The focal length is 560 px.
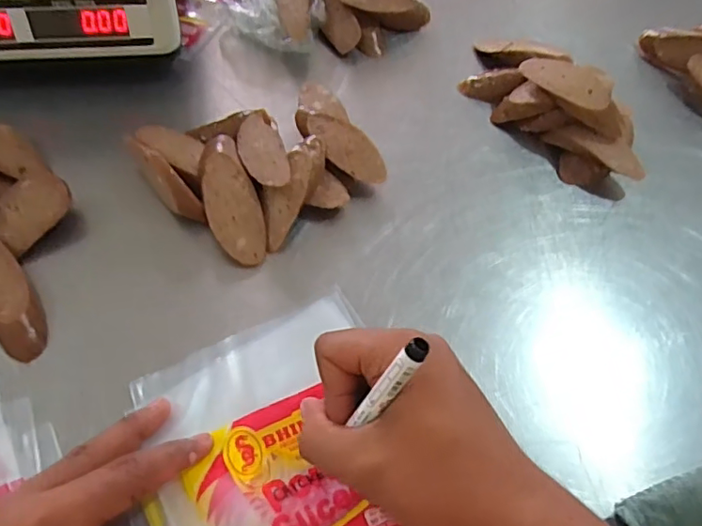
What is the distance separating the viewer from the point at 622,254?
1.465 feet

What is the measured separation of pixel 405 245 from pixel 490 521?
220 mm

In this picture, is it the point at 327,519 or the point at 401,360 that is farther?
the point at 327,519

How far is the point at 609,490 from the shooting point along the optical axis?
345 mm

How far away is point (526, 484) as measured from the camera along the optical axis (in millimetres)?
278

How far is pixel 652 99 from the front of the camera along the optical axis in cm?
55.6

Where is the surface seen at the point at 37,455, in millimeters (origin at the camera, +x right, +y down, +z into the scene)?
(-187, 114, 333)

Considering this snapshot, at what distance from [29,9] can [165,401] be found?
353 millimetres

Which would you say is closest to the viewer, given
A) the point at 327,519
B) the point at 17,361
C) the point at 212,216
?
the point at 327,519

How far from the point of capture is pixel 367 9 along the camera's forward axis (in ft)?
1.795

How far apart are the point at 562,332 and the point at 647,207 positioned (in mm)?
155

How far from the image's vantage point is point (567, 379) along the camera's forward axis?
1.257ft

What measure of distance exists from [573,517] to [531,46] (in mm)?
440

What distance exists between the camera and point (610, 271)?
1.427 ft

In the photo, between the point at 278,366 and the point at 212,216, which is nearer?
the point at 278,366

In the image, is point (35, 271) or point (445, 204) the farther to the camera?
point (445, 204)

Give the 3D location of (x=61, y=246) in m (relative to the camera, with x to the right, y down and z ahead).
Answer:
(-0.214, -0.012, 0.413)

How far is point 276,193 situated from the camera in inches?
16.88

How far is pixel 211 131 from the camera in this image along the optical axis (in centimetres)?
47.4

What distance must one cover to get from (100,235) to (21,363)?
11.0 cm

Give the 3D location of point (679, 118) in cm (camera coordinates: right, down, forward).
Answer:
(31.7, -13.9, 53.7)

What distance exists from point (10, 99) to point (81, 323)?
0.253 m

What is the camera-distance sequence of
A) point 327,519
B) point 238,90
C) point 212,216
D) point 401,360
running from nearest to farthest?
point 401,360, point 327,519, point 212,216, point 238,90
